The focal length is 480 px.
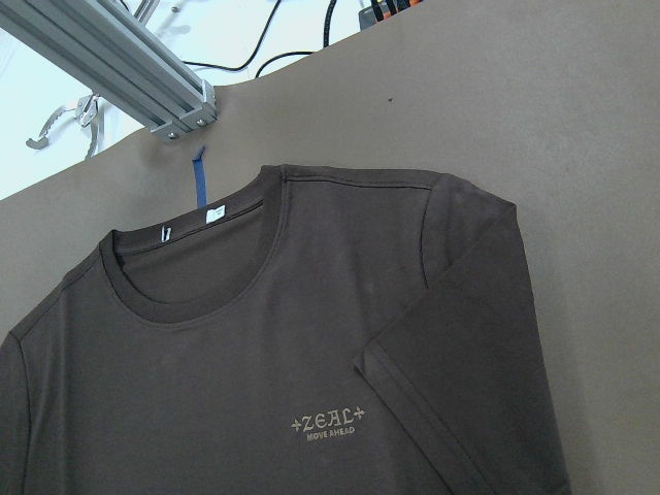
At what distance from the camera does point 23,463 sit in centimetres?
42.3

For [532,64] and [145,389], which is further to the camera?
[145,389]

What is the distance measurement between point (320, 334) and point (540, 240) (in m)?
0.164

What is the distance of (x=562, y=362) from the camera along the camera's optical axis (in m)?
0.284

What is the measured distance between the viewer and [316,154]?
0.397 meters

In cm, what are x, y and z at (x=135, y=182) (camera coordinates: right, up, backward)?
(-19.4, 6.3, -47.3)

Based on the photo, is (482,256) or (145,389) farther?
(145,389)

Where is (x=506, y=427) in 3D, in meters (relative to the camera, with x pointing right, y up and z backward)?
(0.104, -0.107, -0.282)

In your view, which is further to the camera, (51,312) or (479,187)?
(51,312)

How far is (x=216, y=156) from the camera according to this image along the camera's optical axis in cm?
43.9

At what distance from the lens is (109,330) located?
42.9cm

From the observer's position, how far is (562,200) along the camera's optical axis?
31.0cm

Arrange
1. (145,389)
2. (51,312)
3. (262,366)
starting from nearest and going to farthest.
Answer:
(262,366), (145,389), (51,312)

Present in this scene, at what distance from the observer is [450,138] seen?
1.160 ft

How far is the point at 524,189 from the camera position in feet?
1.056

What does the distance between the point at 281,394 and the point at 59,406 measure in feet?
0.738

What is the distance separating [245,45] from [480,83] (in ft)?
1.204

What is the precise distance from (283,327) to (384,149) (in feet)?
0.521

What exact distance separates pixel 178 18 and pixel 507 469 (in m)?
0.696

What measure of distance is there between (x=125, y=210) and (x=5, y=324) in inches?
6.95

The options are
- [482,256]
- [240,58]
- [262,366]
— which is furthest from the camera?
[240,58]

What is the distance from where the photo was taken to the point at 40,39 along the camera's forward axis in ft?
1.107

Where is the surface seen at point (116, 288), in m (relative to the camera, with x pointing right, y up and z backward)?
(-0.199, -0.039, -0.441)
